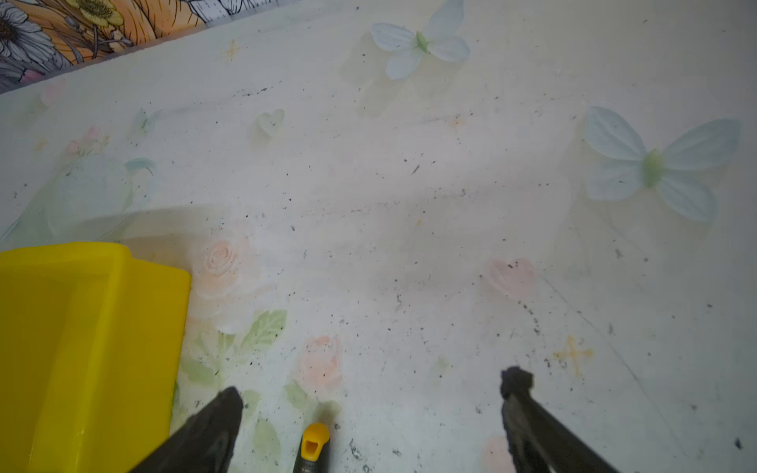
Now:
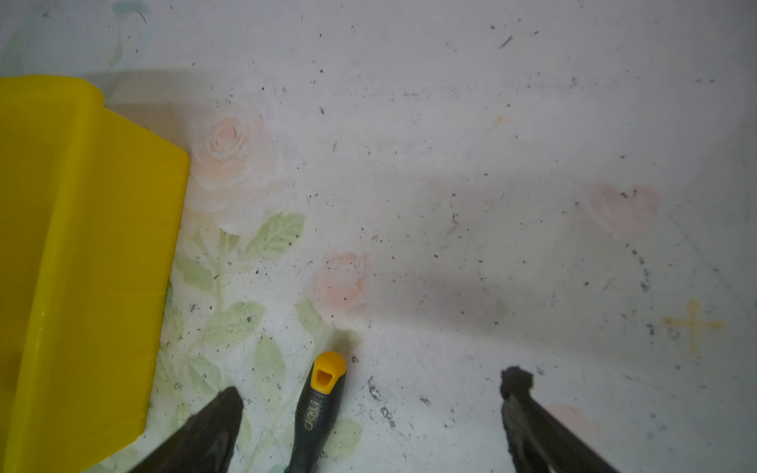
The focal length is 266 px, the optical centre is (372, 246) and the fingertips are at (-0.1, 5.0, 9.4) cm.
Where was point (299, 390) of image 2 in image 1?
[292, 462]
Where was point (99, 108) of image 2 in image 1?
[128, 261]
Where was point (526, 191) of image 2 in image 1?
[445, 271]
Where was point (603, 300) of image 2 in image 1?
[511, 346]
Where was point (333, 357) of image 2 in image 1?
[318, 427]
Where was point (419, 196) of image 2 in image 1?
[371, 285]
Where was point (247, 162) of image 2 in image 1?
[238, 274]
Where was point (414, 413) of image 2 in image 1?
[390, 465]
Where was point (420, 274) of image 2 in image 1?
[379, 345]
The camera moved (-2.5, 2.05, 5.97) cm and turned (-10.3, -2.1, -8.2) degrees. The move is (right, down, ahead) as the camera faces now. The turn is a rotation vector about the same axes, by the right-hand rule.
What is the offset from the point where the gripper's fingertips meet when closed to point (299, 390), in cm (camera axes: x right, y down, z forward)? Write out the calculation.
In image 1: (292, 462)
Lens distortion: small, but non-square pixels can throw off triangulation
Depth by eye ≈ 18.4 cm
Right of the camera ≈ -5.1 cm
Down from the camera ≈ 9.3 cm
From the fingertips = (right, down, depth) − fingertips = (-5.1, 9.3, 18.4) − (-0.1, 5.0, 9.4) = (-5.0, 4.3, 9.0) cm
Between the fingers? no
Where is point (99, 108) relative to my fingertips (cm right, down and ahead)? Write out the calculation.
In image 1: (128, 261)
Lens distortion: small, but non-square pixels can throw off triangulation
Depth by eye ≈ 14.8 cm
Right of the camera ≈ -15.2 cm
Down from the camera ≈ -7.2 cm
From the fingertips = (right, down, depth) − fingertips = (-15.2, -7.2, 14.8) − (-0.1, 5.0, 9.4) = (-15.1, -12.2, 5.4) cm
Between the fingers? no
